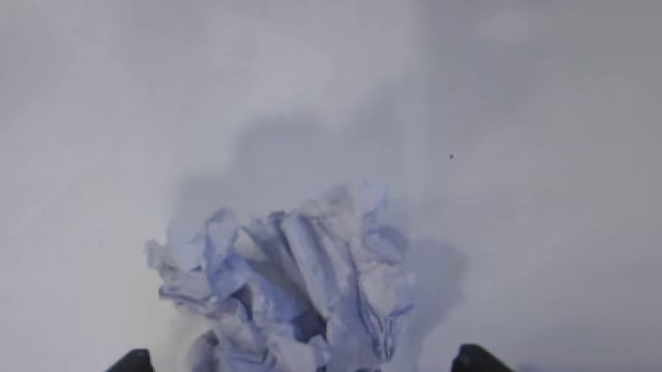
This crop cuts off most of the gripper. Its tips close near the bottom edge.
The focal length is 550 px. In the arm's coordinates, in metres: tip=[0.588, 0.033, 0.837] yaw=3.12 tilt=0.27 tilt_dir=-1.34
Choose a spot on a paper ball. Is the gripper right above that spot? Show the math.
Paper ball: at (286, 329)
Spot straight below the gripper: (298, 362)
Error right in the image ≈ -0.003 m
Error up in the image ≈ 0.006 m
Image right, in the arm's axes = (cos(yaw), sin(yaw)) = (cos(3.12), sin(3.12)) = (-1.000, 0.022)
Image up, in the arm's axes = (-sin(yaw), cos(yaw)) = (-0.022, -1.000)
Move = error right × image right + error up × image up = -0.003 × (-1.000, 0.022) + 0.006 × (-0.022, -1.000) = (0.003, -0.006) m
New position = tip + move = (0.588, 0.033) + (0.003, -0.006) = (0.591, 0.027) m
Distance to move = √(0.003² + (-0.006)²) = 0.007 m
Lined up (within 0.02 m)? 0.007 < 0.02, so yes
